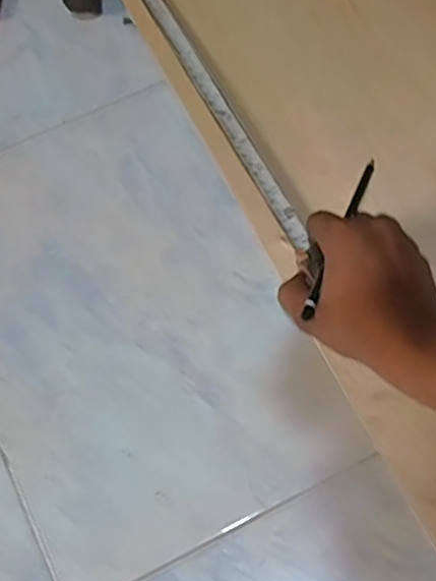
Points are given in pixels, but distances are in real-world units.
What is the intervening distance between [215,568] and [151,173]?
1.131 ft

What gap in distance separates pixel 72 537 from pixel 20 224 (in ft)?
0.895

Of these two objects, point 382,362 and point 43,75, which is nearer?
point 382,362

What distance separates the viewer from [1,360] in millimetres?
535

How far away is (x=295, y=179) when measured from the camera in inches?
21.72

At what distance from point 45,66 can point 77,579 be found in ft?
1.500

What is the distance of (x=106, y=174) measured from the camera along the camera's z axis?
590mm

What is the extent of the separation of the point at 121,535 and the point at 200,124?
355 millimetres

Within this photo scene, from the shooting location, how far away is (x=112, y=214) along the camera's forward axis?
0.576 meters

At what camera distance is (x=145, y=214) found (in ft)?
1.882

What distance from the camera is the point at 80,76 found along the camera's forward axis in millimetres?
624

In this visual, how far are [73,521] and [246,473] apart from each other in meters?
0.138

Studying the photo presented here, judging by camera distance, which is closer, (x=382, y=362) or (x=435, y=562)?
(x=382, y=362)

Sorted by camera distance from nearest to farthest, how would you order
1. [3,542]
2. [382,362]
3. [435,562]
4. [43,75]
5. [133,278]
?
[382,362], [435,562], [3,542], [133,278], [43,75]

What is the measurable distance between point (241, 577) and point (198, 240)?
0.283 m

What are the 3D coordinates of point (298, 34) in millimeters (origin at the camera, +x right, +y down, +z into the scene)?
(77, -233, 602)

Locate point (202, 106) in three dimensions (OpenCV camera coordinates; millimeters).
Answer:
(-10, -159, 580)

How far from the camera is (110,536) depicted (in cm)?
47.3

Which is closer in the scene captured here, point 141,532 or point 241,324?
point 141,532

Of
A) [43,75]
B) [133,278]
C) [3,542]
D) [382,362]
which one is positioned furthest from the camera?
[43,75]

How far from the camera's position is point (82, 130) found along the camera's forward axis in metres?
0.606

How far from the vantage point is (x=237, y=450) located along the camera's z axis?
487 millimetres

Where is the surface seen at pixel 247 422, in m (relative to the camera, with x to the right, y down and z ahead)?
(0.024, 0.108, 0.494)
